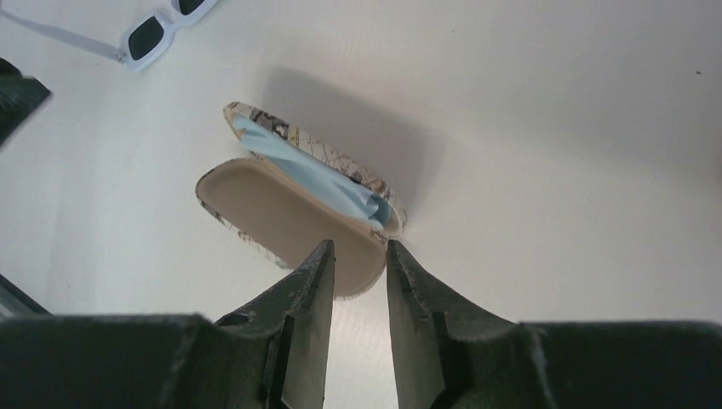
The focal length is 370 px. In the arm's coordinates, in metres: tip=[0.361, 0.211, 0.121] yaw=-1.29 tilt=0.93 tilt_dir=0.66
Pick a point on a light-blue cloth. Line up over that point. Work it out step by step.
Light-blue cloth: at (349, 198)
Going straight down, the gripper lands at: (433, 221)
Gap right in the image ≈ -0.043 m
Gap up in the image ≈ 0.017 m
Image right, in the arm's axes = (cos(yaw), sin(yaw)) = (cos(-1.29), sin(-1.29)) = (0.277, -0.961)
Image up, in the arm's axes = (-sin(yaw), cos(yaw)) = (0.961, 0.277)
Move = gap right × image right + gap up × image up = -0.043 × (0.277, -0.961) + 0.017 × (0.961, 0.277) = (0.004, 0.046) m
Target = tip + move = (0.361, 0.211) + (0.004, 0.046) = (0.365, 0.257) m
Distance to move = √(0.004² + 0.046²) = 0.046 m
Lined up already (within 0.02 m)? 0.046 ≥ 0.02, so no
